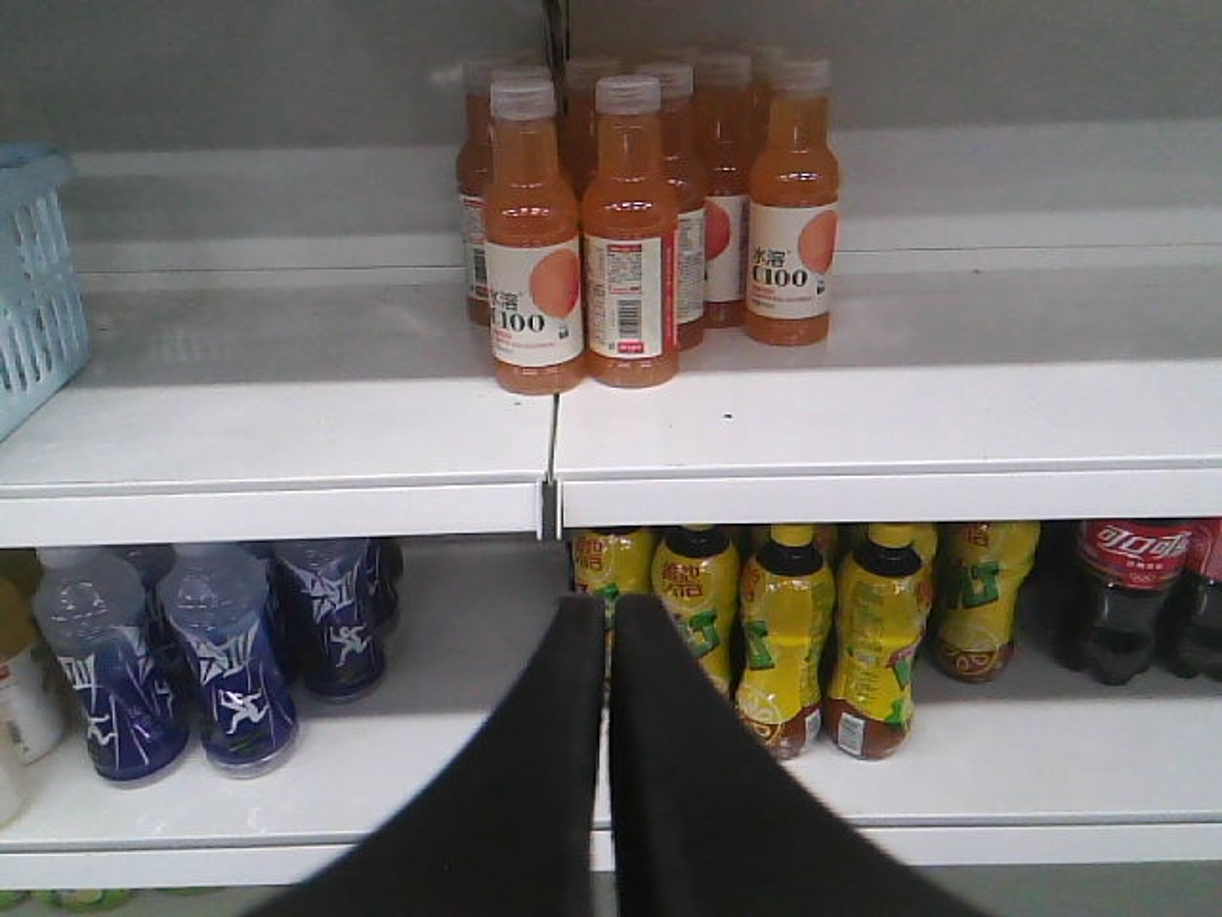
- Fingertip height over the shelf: 8.0 in
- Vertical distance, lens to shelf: 11.3 in
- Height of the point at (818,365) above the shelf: 0.0 in
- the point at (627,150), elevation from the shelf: 6.2 in
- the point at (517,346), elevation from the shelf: 1.4 in
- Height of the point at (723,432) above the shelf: 0.0 in
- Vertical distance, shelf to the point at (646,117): 6.9 in
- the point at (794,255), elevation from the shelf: 2.7 in
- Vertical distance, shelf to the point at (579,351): 1.0 in
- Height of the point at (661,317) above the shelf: 1.9 in
